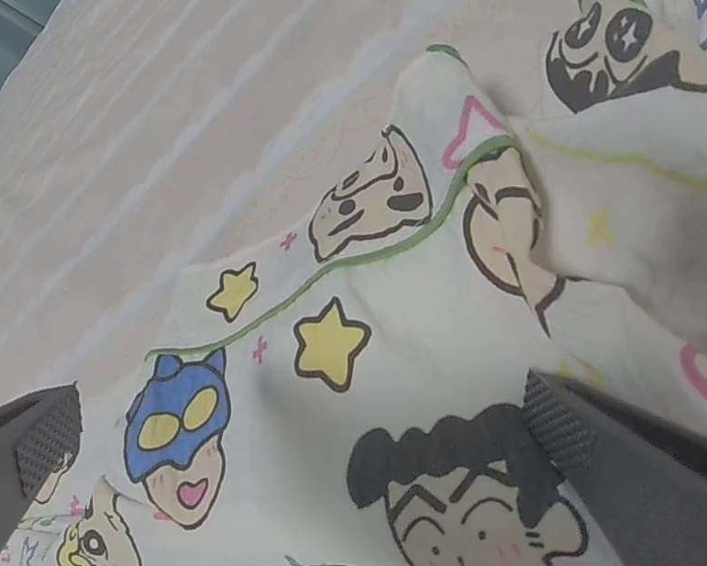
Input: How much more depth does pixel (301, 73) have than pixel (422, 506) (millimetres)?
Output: 109 mm
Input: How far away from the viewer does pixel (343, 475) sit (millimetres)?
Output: 110 mm
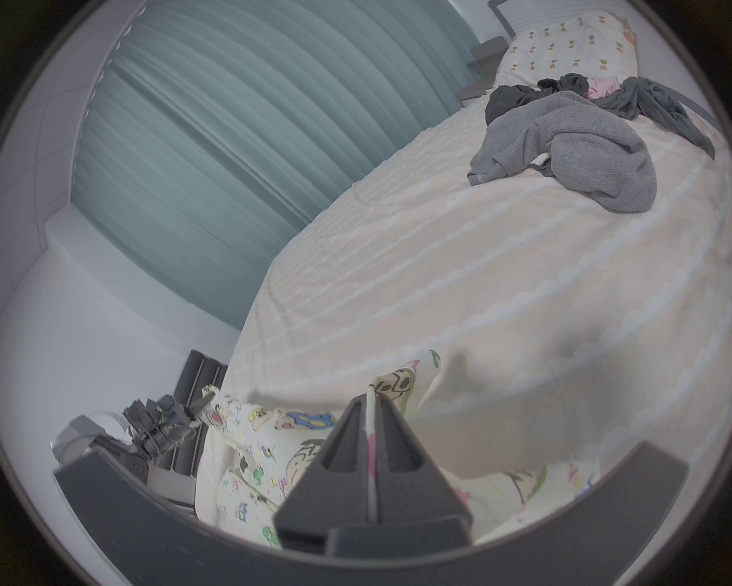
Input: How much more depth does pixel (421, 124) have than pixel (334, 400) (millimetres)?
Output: 708 mm
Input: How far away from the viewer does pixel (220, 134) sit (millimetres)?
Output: 852 mm
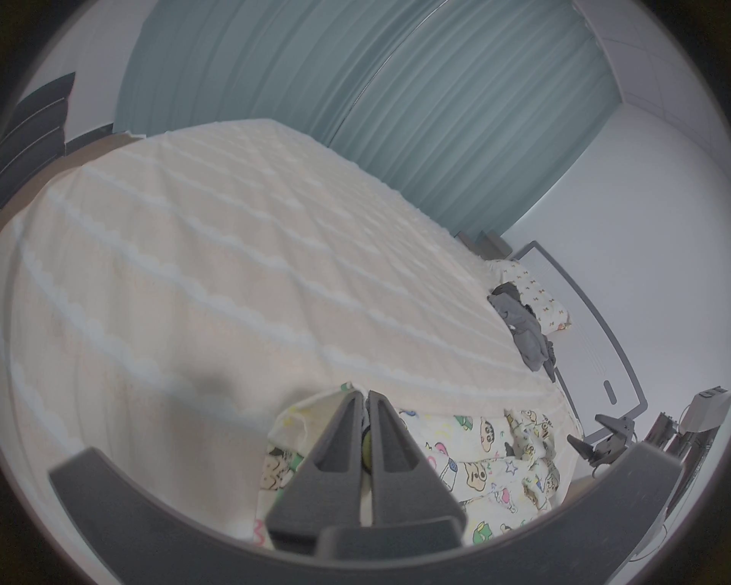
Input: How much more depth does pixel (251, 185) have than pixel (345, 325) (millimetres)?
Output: 63 mm
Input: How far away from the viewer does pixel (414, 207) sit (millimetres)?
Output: 1035 mm
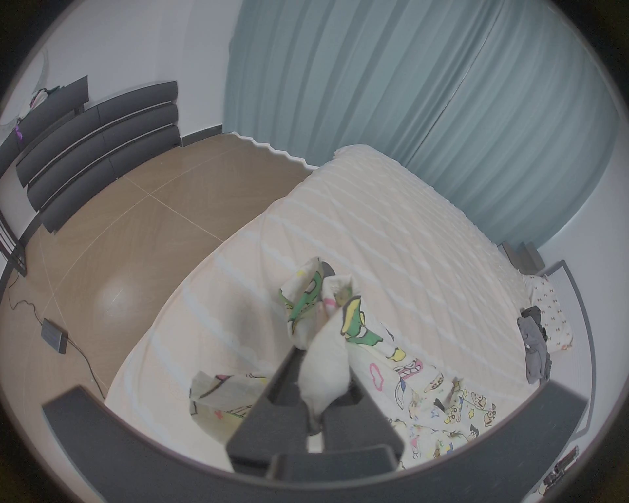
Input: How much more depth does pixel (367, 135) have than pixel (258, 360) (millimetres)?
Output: 860 mm
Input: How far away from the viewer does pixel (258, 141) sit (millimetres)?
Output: 1366 mm
